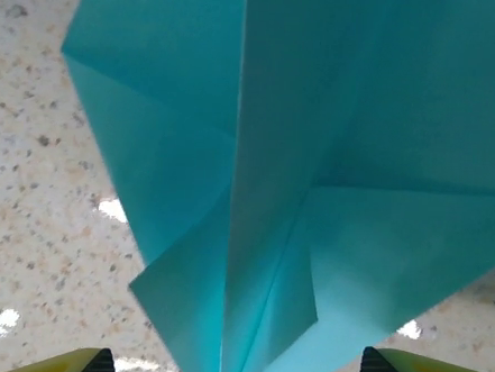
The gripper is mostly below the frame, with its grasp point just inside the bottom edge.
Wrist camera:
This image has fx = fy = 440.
hand-frame displacement to the blue paper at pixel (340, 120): 0.022 meters to the right / 0.047 meters up / 0.024 meters forward
